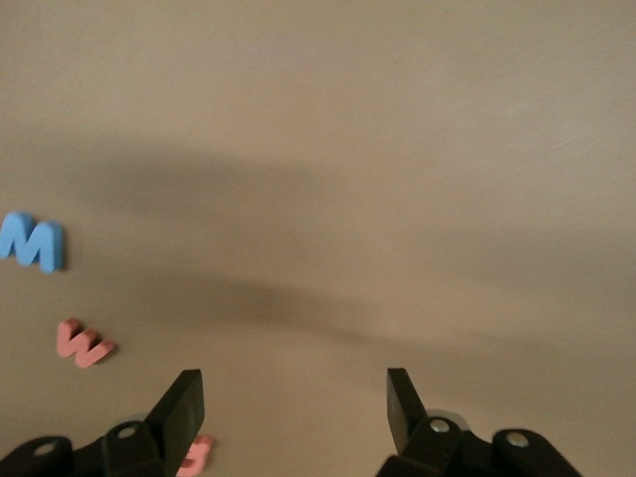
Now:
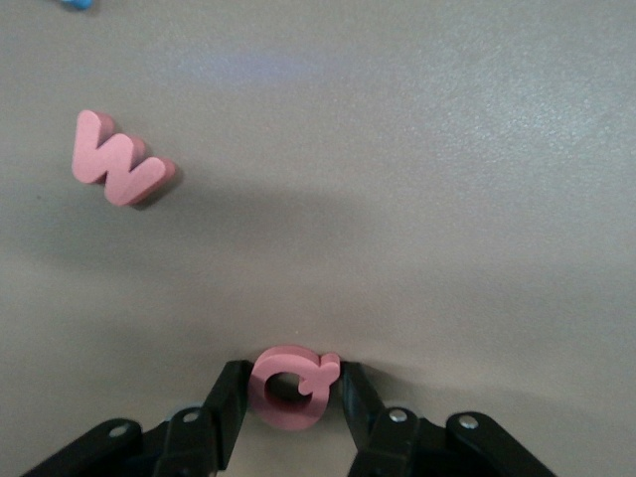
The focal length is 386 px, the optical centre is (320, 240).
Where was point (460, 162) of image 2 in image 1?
[263, 342]
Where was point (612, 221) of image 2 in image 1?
[346, 370]
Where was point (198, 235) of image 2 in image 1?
[129, 376]
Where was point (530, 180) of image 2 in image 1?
[300, 351]
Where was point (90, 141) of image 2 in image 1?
[65, 336]
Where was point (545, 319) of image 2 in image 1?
[318, 418]
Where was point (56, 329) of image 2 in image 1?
[53, 424]
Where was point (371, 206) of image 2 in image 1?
[219, 363]
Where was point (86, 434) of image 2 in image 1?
on the gripper
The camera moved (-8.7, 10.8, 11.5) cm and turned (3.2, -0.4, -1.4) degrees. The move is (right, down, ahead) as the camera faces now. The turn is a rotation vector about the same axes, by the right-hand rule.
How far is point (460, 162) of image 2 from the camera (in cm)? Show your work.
Same point in image 1: (263, 342)
Lens distortion: small
Corrected for the turn = (263, 342) rotated by (-3.2, 0.4, 1.4) degrees = (262, 364)
Disparity in y = 364 − 162 = 202 px
Pixels from centre = 364 − 240 = 124 px
Depth = (focal length × move down − pixels from centre × move ahead) ÷ disparity = (386 × 10.8 − 124 × 11.5) ÷ 202 = (4168.8 − 1426) ÷ 202 = 2742.8 ÷ 202 = 13.6 cm
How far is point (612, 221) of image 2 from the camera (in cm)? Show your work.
Same point in image 1: (346, 370)
Lens distortion: small
Corrected for the turn = (346, 370) rotated by (-3.2, 0.4, 1.4) degrees = (346, 395)
Disparity in x = 346 − 612 = -266 px
Pixels from centre = 346 − 320 = 26 px
Depth = (focal length × move right − pixels from centre × move ahead) ÷ disparity = (386 × (-8.7) − 26 × 11.5) ÷ (-266) = (-3358.2 − 299) ÷ (-266) = -3657.2 ÷ (-266) = 13.7 cm
